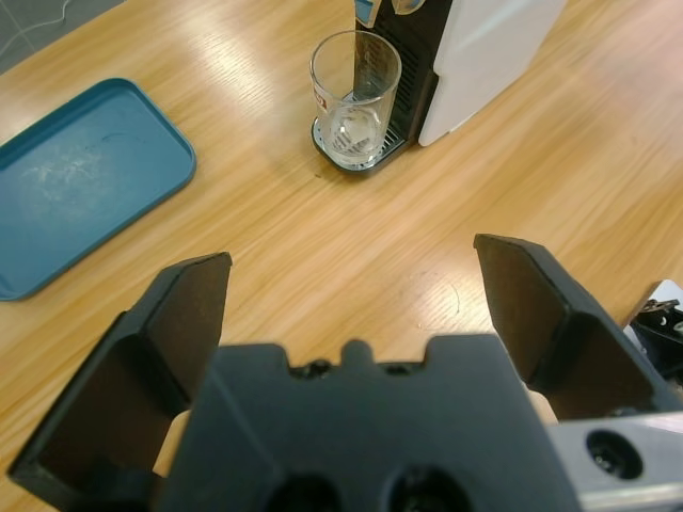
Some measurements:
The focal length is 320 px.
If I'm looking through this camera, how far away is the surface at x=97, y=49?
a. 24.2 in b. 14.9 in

b.

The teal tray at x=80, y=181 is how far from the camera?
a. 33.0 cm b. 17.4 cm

a.

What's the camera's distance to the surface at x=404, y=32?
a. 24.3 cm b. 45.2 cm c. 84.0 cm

a.

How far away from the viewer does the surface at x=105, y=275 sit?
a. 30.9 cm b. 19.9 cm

a.

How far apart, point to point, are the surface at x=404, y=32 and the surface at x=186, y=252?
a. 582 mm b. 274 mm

b.

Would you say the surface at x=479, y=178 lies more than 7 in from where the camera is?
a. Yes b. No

a.

